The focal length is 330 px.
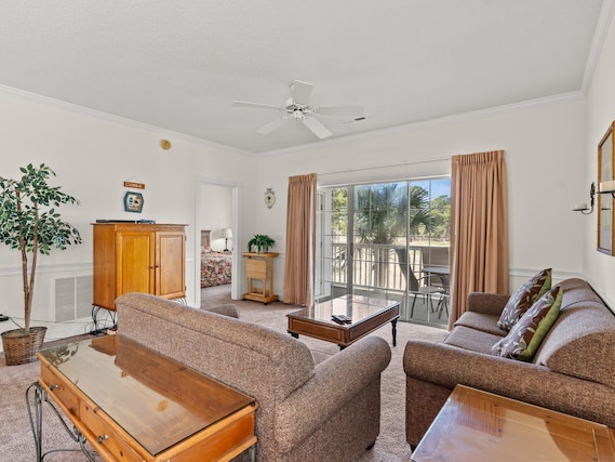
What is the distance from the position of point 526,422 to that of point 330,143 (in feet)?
15.3

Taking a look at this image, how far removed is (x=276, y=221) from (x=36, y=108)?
3.65 meters

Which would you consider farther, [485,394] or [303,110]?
[303,110]

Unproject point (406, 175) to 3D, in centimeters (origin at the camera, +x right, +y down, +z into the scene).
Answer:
(139, -77, 464)

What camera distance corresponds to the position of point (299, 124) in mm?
4562

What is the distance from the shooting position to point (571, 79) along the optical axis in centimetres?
320

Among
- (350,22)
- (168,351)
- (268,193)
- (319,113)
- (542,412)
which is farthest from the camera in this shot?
(268,193)

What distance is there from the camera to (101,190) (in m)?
4.17

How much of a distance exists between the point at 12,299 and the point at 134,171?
6.52 feet

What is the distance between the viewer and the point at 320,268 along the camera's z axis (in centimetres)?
571

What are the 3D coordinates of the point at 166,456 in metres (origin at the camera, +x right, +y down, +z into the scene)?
(-0.40, 0.64, 0.93)

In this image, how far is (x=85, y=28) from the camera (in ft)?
7.89

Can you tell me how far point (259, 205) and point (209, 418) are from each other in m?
5.37

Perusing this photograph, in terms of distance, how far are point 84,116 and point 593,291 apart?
5.44 meters

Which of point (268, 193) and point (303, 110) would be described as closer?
point (303, 110)

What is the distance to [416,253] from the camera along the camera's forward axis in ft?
15.2

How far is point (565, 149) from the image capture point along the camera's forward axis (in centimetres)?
358

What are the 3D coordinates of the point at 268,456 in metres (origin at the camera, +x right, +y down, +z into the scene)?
(-0.15, 0.89, 1.31)

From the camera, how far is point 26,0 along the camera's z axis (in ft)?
6.95

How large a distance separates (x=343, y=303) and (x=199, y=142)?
3.45m

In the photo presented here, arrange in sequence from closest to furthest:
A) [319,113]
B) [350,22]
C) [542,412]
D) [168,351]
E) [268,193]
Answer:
1. [542,412]
2. [168,351]
3. [350,22]
4. [319,113]
5. [268,193]

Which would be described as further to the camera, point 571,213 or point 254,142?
point 254,142

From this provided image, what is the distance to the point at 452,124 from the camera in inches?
169
